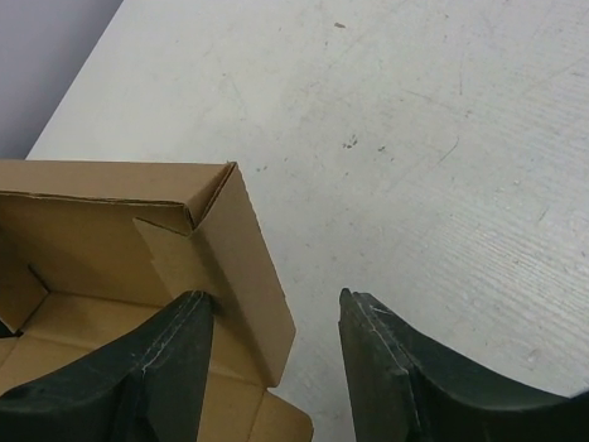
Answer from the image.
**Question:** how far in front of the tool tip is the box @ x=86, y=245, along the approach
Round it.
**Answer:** Around 3 cm

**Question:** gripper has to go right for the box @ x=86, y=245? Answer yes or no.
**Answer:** No

